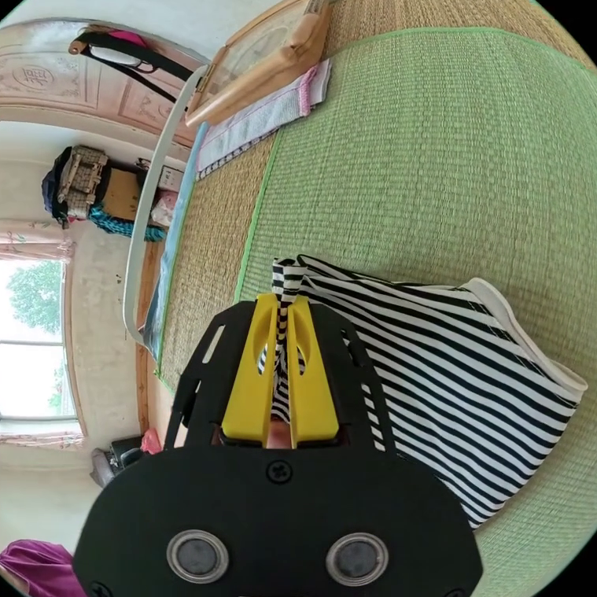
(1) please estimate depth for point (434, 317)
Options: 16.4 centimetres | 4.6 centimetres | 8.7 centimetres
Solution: 16.4 centimetres
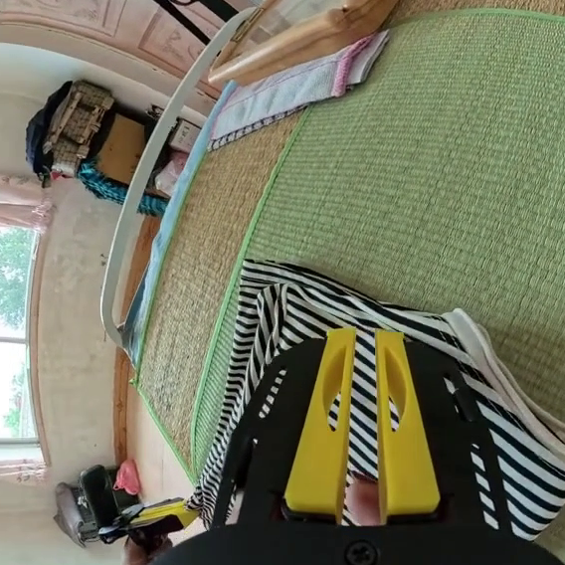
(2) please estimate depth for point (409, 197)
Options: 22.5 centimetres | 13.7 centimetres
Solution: 22.5 centimetres
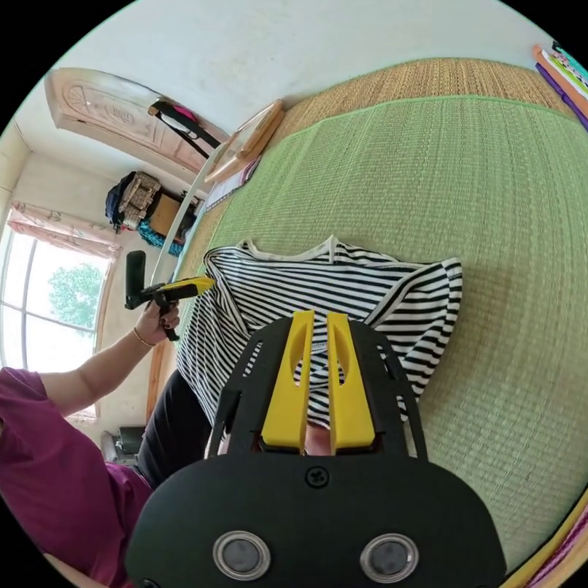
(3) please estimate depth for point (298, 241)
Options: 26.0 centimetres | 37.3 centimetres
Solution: 37.3 centimetres
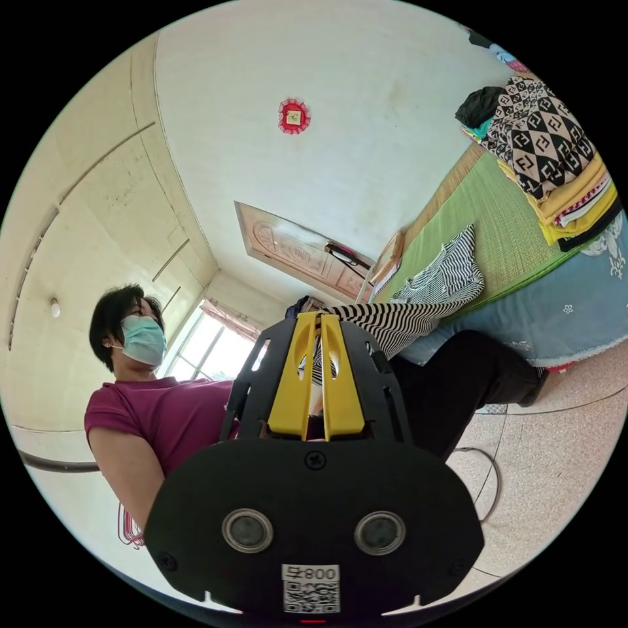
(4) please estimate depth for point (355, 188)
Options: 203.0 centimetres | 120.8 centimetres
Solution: 120.8 centimetres
